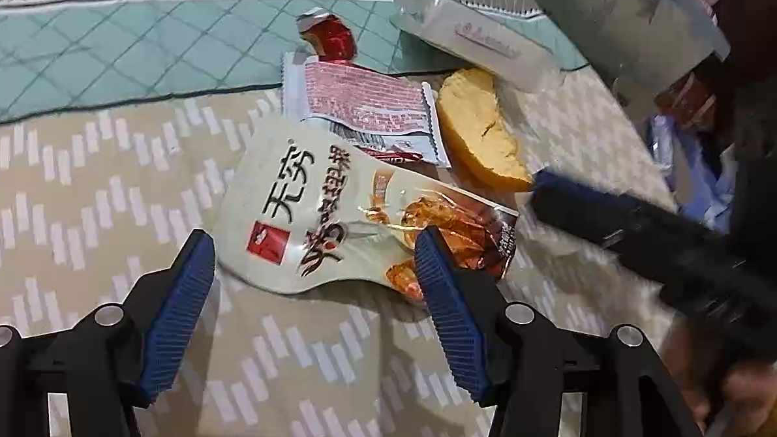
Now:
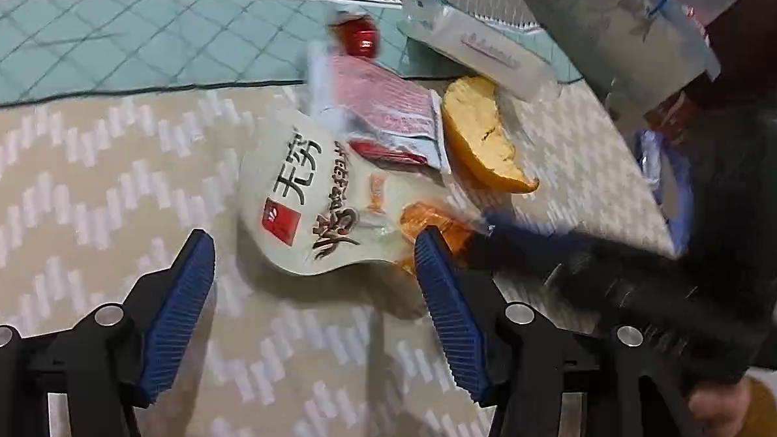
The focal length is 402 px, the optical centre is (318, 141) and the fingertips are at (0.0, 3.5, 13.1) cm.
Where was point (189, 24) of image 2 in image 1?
[168, 31]
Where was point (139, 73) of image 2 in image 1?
[116, 85]
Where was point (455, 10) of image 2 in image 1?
out of view
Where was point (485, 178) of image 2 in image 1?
[484, 177]
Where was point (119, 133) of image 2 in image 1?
[95, 149]
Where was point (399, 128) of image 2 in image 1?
[390, 128]
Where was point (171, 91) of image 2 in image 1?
[149, 102]
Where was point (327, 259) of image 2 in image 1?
[314, 275]
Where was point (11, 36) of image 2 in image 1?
out of view
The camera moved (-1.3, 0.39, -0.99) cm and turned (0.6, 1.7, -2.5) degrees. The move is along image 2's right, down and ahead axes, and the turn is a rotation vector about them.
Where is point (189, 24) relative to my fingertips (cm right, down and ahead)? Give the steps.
Match in image 1: (168, 31)
Lens distortion: too large to triangulate
Depth ≈ 21.4 cm
Right of the camera ≈ -7.4 cm
Down from the camera ≈ -6.7 cm
Offset = (right, down, depth) - fingertips = (-7.4, -6.7, 21.4) - (0.0, 3.5, 13.1) = (-7.4, -10.2, 8.3) cm
Is that point where the fingertips would close? no
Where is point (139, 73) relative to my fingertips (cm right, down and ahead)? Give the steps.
Match in image 1: (116, 85)
Lens distortion: too large to triangulate
Depth ≈ 18.1 cm
Right of the camera ≈ -8.8 cm
Down from the camera ≈ -3.3 cm
Offset = (right, down, depth) - fingertips = (-8.8, -3.3, 18.1) - (0.0, 3.5, 13.1) = (-8.8, -6.8, 5.0) cm
Is that point where the fingertips would close? no
